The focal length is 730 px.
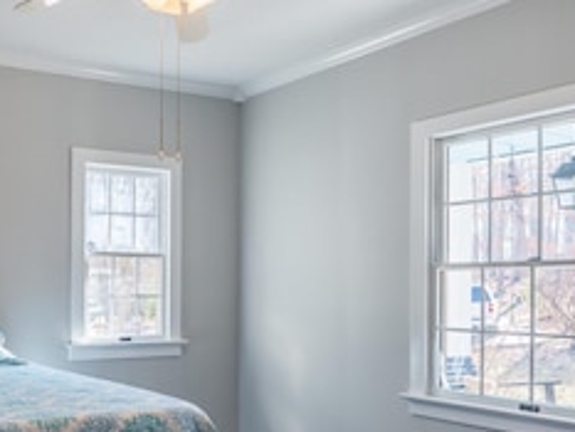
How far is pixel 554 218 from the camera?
356 cm

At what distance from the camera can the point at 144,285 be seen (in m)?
4.51

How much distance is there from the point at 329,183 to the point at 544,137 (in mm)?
1183

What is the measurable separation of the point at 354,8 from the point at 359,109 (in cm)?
66

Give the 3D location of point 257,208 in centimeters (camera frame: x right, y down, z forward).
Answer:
(-22, -4, 489)

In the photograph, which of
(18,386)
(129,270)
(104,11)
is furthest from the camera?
(129,270)

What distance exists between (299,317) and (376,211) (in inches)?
32.4

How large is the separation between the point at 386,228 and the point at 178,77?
1.62 m

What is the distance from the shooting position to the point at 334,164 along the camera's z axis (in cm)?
442

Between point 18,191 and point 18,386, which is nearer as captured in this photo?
point 18,386

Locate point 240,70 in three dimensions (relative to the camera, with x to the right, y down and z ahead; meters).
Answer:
(-0.32, -0.88, 4.65)

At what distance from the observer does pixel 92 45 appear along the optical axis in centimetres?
396

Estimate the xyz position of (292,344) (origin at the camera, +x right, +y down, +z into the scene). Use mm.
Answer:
(7, 789, 4576)

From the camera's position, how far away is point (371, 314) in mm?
4139

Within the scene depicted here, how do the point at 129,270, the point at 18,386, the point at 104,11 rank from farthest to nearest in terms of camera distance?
the point at 129,270, the point at 104,11, the point at 18,386

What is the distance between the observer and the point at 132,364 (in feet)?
14.2

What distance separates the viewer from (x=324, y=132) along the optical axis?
449 centimetres

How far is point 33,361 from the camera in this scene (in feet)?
12.7

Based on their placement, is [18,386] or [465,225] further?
[465,225]

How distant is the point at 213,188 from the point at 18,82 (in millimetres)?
1463

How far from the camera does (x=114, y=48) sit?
403 centimetres

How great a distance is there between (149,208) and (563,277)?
2.31m
